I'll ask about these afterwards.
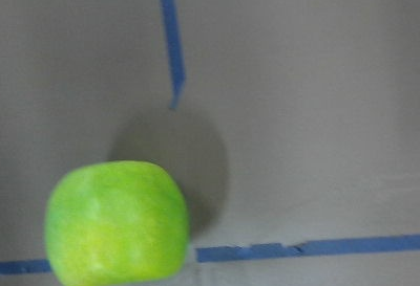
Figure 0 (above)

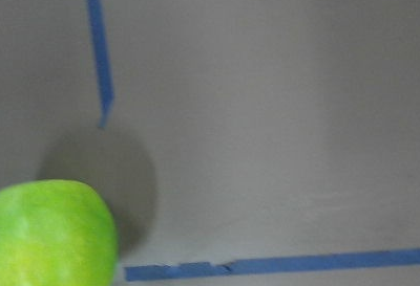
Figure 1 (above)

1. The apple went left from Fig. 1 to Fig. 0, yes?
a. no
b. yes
a
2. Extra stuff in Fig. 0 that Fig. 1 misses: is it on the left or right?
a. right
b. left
b
